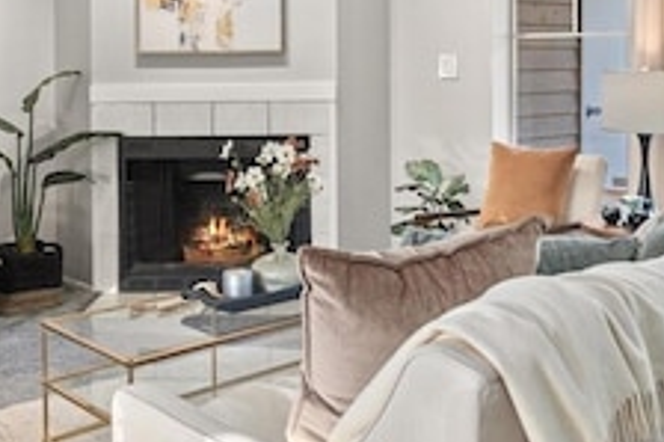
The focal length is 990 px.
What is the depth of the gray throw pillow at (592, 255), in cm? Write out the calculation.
Edge pixels: (537, 255), (637, 247)
Real size ~ 22.6 cm
Size in pixels = sqrt((637 - 537)**2 + (255 - 247)**2) = 100 px
Depth = focal length * real size / size in pixels = 990 * 22.6 / 100 = 223.7 cm
